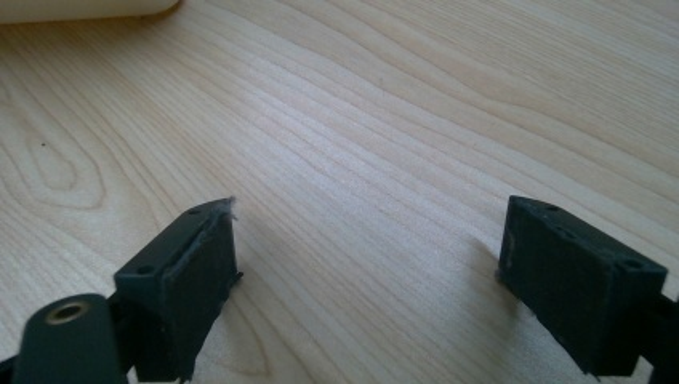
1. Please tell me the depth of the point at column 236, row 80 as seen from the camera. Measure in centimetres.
about 14.3 centimetres
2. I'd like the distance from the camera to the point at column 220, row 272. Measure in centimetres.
about 7.9 centimetres
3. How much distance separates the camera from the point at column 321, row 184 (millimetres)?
about 120 millimetres
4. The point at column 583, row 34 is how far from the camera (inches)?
about 6.3 inches
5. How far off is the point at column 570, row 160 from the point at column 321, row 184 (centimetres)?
about 9.1 centimetres
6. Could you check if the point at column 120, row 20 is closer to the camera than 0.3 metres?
yep
